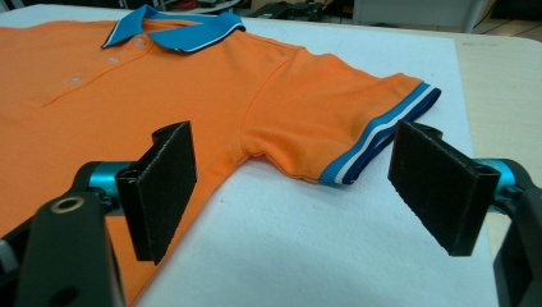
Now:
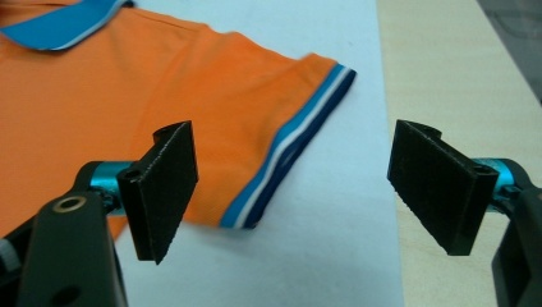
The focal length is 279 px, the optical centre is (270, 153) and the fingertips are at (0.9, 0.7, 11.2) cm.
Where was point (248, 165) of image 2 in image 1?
[344, 141]
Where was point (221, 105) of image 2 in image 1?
[318, 101]
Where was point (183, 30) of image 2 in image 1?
[285, 49]
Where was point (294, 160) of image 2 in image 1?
[385, 144]
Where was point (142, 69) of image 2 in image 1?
[251, 70]
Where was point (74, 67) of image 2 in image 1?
[197, 64]
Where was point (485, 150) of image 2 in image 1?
out of view
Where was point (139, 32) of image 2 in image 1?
[249, 47]
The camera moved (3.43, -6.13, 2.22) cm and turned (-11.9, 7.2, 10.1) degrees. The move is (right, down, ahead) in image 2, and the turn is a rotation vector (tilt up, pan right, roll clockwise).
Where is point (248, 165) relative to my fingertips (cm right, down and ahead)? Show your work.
Same point in image 1: (344, 141)
Lens distortion: small
Corrected for the turn = (344, 141) rotated by (11.9, -7.2, -10.1) degrees = (301, 73)
Shift in y = 73 - 165 = -92 px
Pixels from centre = 73 - 153 = -80 px
Depth = (focal length * move down - pixels from centre * move ahead) / shift = (279 * (-6.13) - (-80) * 2.22) / (-92) = (-1710.27 - (-177.6)) / (-92) = -1532.67 / (-92) = 16.7 cm
Right of the camera = (x - centre x) * depth / focal length = (248 - 270) * 16.7 / 279 = -1.3 cm
Down from the camera = (y - centre y) * depth / focal length = (165 - 153) * 16.7 / 279 = 0.7 cm
Offset = (right, down, depth) - fingertips = (-1.3, 0.7, 16.7) - (0.9, 0.7, 11.2) = (-2.2, 0.0, 5.5) cm
Is that point where the fingertips would close? no
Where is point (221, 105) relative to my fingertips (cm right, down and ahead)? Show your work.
Same point in image 1: (318, 101)
Lens distortion: small
Corrected for the turn = (318, 101) rotated by (11.9, -7.2, -10.1) degrees = (269, 34)
Shift in y = 34 - 105 = -71 px
Pixels from centre = 34 - 153 = -119 px
Depth = (focal length * move down - pixels from centre * move ahead) / shift = (279 * (-6.13) - (-119) * 2.22) / (-71) = (-1710.27 - (-264.18)) / (-71) = -1446.09 / (-71) = 20.4 cm
Right of the camera = (x - centre x) * depth / focal length = (221 - 270) * 20.4 / 279 = -3.6 cm
Down from the camera = (y - centre y) * depth / focal length = (105 - 153) * 20.4 / 279 = -3.5 cm
Offset = (right, down, depth) - fingertips = (-3.6, -3.5, 20.4) - (0.9, 0.7, 11.2) = (-4.5, -4.2, 9.2) cm
Is that point where the fingertips would close? no
